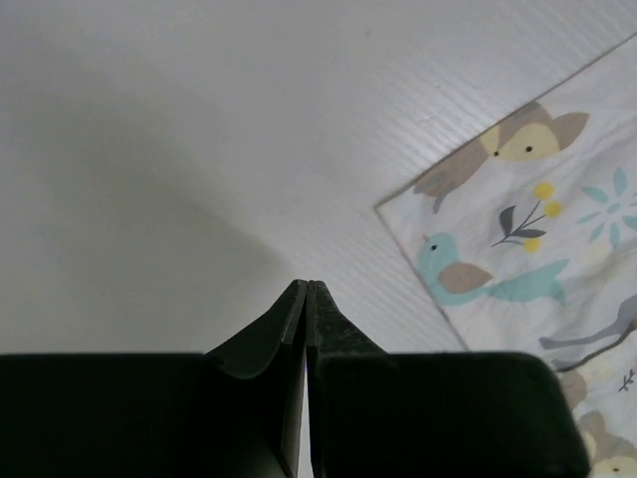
**How long would a straight line from the spot at (x=438, y=56) to the spot at (x=493, y=198) be?
1: 6.5 centimetres
2: 12.7 centimetres**
1

**Distance of the spot at (x=493, y=198) from the lens?
1: 36.0 centimetres
2: 17.3 centimetres**
2

**From this vantage point, how far off is the spot at (x=453, y=117)?
1: 16.4 centimetres
2: 7.7 centimetres**
1

**Not the pixel distance, the real one: how far is the spot at (x=498, y=162) from the spot at (x=367, y=72)?
1: 3.2 centimetres
2: 6.9 centimetres**
2

**Work out how far the spot at (x=438, y=56) is from the camera's viewpoint.
1: 7.6 centimetres
2: 68.9 centimetres
3: 15.8 centimetres
4: 33.0 centimetres**
3

